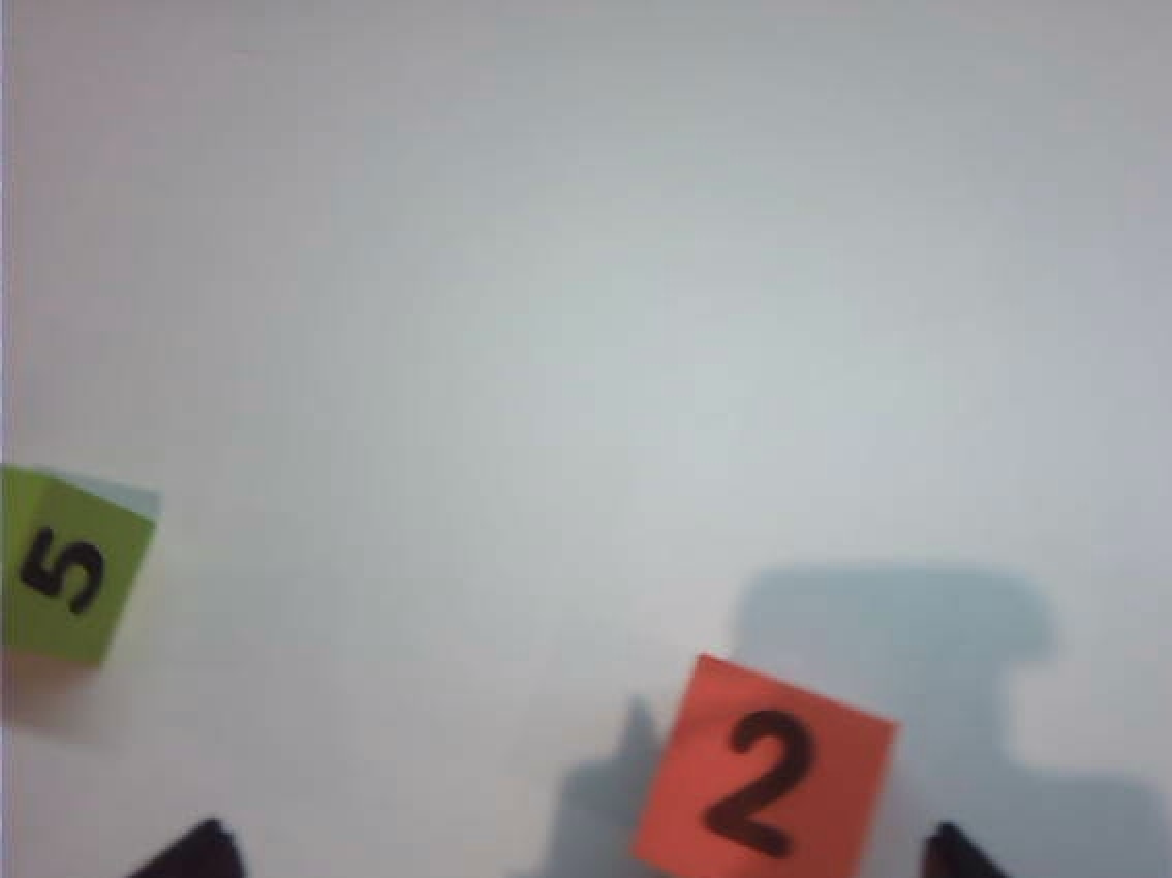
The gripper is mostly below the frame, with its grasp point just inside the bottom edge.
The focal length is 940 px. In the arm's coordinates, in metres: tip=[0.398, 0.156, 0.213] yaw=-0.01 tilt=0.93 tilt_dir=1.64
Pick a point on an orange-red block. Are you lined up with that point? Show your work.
Orange-red block: pixel (765, 790)
Spot straight below the gripper: (698, 861)
Error right in the picture ≈ 0.015 m
Error up in the picture ≈ 0.015 m
Picture right, in the arm's axes = (cos(yaw), sin(yaw)) = (cos(-0.01), sin(-0.01)) = (1.000, -0.010)
Picture up, in the arm's axes = (-sin(yaw), cos(yaw)) = (0.010, 1.000)
Move = error right · picture right + error up · picture up = 0.015 · (1.000, -0.010) + 0.015 · (0.010, 1.000) = (0.015, 0.015) m
Target = tip + move = (0.398, 0.156) + (0.015, 0.015) = (0.413, 0.171) m
Distance to move = √(0.015² + 0.015²) = 0.021 m
Lined up (within 0.02 m)? 0.021 ≥ 0.02, so no
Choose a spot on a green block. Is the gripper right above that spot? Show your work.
Green block: pixel (73, 565)
Spot straight below the gripper: (698, 861)
Error right in the picture ≈ -0.197 m
Error up in the picture ≈ 0.081 m
Picture right, in the arm's axes = (cos(yaw), sin(yaw)) = (cos(-0.01), sin(-0.01)) = (1.000, -0.010)
Picture up, in the arm's axes = (-sin(yaw), cos(yaw)) = (0.010, 1.000)
Move = error right · picture right + error up · picture up = -0.197 · (1.000, -0.010) + 0.081 · (0.010, 1.000) = (-0.196, 0.083) m
Target = tip + move = (0.398, 0.156) + (-0.196, 0.083) = (0.202, 0.239) m
Distance to move = √((-0.196)² + 0.083²) = 0.213 m
Lined up (within 0.02 m)? 0.213 ≥ 0.02, so no
